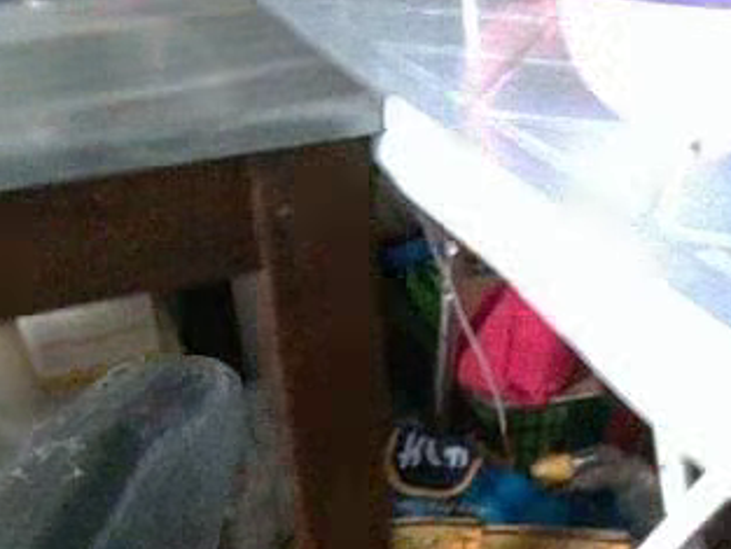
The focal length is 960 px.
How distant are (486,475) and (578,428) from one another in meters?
0.105

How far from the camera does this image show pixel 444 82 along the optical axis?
0.530 metres

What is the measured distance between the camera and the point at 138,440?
78mm

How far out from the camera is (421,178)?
1.616ft

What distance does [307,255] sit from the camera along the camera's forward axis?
21.19 inches

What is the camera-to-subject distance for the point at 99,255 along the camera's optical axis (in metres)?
0.498

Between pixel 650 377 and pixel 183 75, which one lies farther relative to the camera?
pixel 183 75

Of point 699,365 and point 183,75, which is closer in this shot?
point 699,365

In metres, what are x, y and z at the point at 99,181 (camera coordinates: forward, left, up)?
(0.474, 0.123, 0.043)

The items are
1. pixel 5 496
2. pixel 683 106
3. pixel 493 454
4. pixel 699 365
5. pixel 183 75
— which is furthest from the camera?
pixel 493 454

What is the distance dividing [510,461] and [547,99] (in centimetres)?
52.8

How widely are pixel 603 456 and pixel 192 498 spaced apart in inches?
34.14

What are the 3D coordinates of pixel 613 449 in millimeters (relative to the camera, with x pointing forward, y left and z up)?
(906, -243, -172)

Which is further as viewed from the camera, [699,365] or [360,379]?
[360,379]

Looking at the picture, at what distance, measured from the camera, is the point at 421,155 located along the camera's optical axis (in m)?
0.489

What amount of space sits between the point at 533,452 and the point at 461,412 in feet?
0.328

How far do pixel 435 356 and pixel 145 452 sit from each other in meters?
0.953

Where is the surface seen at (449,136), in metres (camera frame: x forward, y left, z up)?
(0.456, -0.041, 0.065)

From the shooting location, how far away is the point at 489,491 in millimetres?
915

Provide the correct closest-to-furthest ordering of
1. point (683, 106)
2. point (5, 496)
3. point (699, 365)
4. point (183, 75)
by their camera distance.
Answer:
point (5, 496) < point (699, 365) < point (683, 106) < point (183, 75)

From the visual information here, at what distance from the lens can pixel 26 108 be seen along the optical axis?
0.519 m

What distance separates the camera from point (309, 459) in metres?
0.608

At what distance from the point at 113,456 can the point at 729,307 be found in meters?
0.245
